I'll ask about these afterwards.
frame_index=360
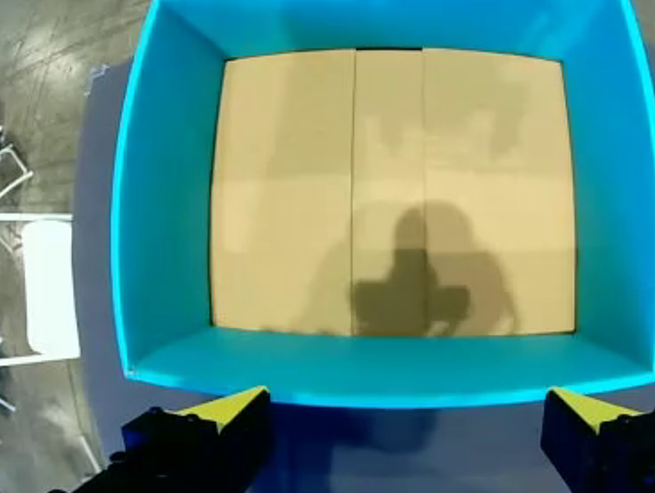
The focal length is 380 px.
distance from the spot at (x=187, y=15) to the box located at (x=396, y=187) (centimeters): 25.4
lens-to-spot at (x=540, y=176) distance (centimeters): 30.4
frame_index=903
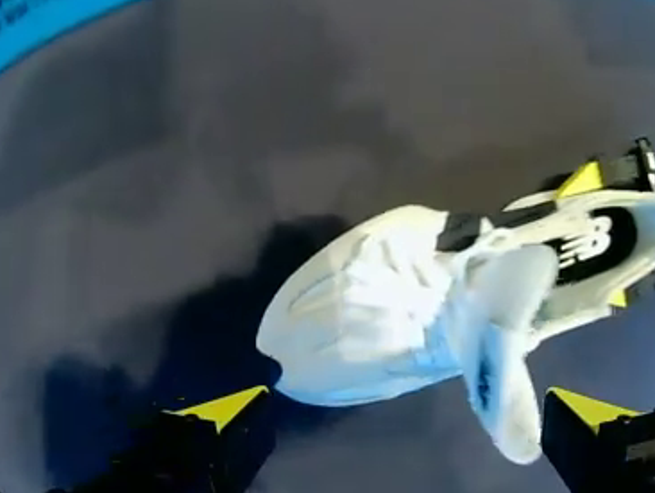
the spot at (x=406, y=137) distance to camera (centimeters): 26.8
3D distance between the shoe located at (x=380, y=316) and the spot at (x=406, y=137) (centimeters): 14.4
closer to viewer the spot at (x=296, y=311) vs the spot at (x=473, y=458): spot at (x=296, y=311)
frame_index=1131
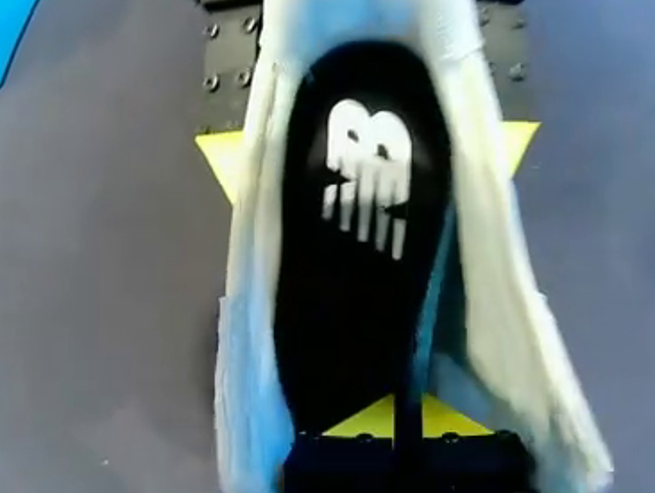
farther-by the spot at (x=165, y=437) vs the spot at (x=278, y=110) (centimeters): 7.6
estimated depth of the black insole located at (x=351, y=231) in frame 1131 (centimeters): 12.2
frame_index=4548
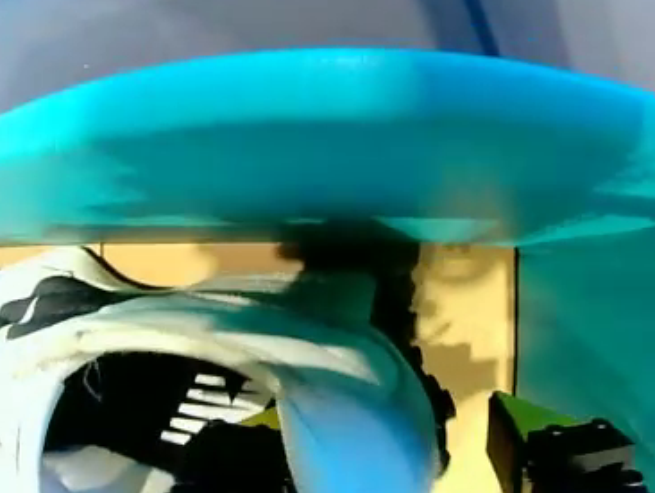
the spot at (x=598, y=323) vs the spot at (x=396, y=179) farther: spot at (x=598, y=323)
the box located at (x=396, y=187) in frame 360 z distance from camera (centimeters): 33.4
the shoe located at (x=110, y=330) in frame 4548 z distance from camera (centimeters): 8.7
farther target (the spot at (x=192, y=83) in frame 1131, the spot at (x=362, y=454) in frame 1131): spot at (x=192, y=83) in frame 1131
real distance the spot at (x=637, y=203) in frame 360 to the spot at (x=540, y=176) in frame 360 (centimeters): 12.0
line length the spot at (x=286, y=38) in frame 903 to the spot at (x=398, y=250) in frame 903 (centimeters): 18.8
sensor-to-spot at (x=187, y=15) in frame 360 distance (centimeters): 27.7
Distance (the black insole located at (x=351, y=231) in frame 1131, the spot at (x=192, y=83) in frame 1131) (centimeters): 13.8
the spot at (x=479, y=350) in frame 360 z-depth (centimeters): 27.5
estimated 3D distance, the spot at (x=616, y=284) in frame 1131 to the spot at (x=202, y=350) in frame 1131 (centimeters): 21.1
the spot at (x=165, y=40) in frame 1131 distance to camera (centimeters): 19.5
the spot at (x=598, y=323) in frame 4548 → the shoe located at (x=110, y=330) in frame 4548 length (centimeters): 14.1
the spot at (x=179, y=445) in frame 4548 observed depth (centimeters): 12.6
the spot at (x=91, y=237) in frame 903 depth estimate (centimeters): 24.0
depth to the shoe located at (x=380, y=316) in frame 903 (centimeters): 18.9
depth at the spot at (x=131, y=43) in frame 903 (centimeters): 24.7
